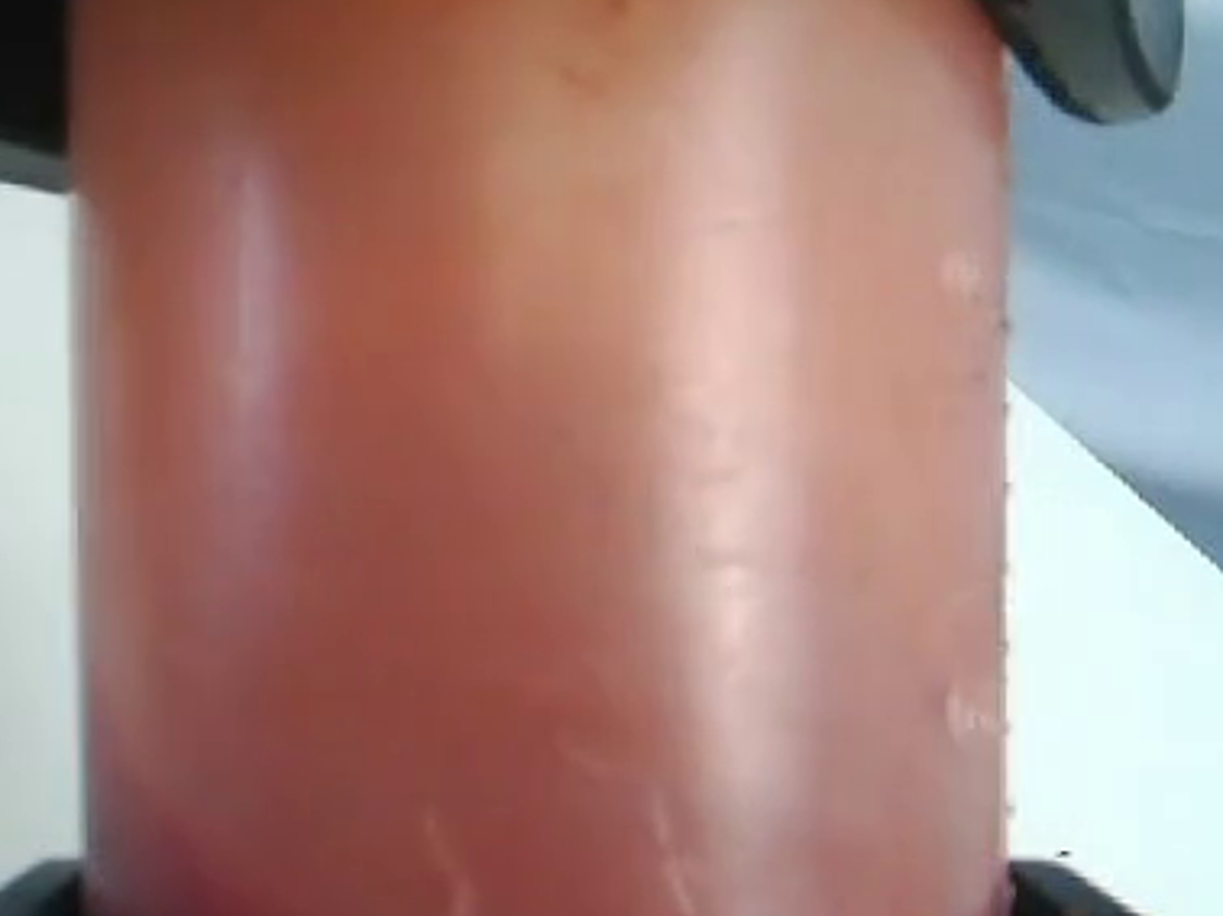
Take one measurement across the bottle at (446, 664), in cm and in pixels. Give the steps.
Actual size ~ 5.8 cm
Edge pixels: (85, 666), (1000, 661)
Size in pixels = sqrt((1000 - 85)**2 + (666 - 661)**2) = 915 px
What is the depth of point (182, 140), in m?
0.091
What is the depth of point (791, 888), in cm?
9.0
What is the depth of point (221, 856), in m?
0.091
